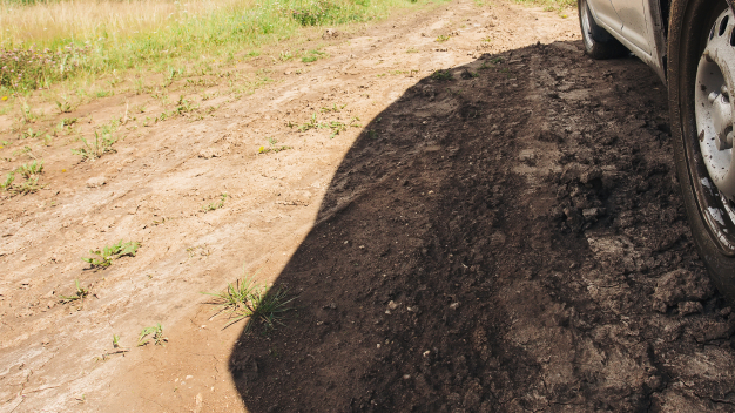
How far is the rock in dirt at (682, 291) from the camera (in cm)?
164.8
